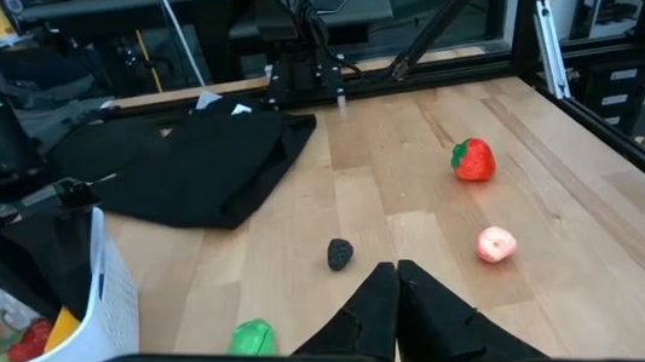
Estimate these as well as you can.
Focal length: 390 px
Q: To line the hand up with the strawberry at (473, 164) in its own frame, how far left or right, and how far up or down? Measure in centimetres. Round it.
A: 11 to the right and 4 down
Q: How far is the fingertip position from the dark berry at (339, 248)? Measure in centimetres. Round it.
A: 24
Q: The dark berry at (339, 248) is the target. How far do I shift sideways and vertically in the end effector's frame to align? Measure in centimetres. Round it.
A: 3 to the left and 9 down
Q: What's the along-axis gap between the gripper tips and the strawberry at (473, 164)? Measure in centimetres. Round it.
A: 30
